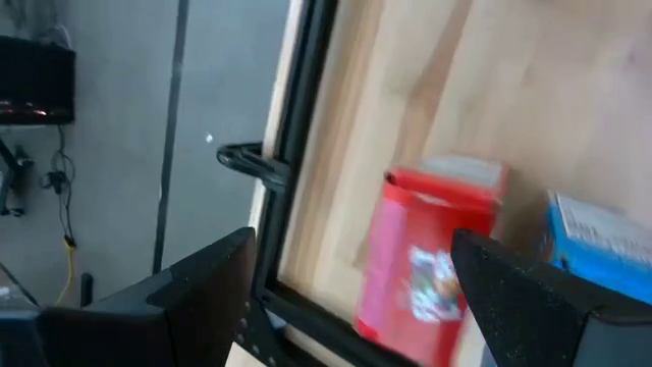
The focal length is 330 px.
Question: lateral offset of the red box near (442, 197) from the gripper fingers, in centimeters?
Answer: right: 2.9

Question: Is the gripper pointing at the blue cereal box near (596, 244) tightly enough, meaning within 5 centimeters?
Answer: Nope

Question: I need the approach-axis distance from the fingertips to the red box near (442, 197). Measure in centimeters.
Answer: 0.8

